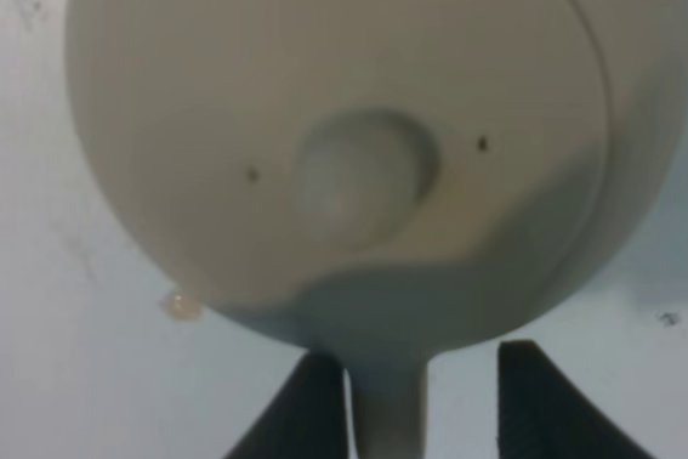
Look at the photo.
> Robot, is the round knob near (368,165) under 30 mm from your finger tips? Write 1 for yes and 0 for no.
0
